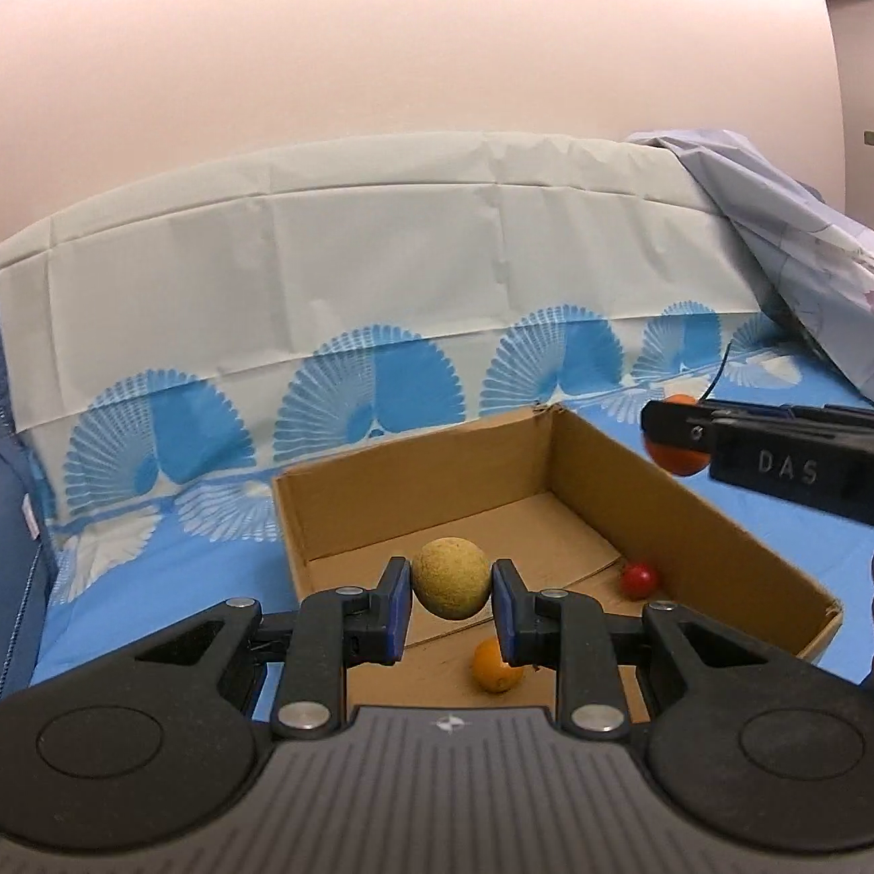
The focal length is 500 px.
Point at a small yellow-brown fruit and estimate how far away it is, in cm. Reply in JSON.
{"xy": [451, 569], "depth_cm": 13.5}
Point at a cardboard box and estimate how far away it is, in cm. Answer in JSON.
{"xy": [552, 496], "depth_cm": 52.2}
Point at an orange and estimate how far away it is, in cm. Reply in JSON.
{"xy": [682, 462], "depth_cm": 18.2}
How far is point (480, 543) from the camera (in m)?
0.47
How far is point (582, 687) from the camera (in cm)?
6.8
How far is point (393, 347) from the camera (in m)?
0.65
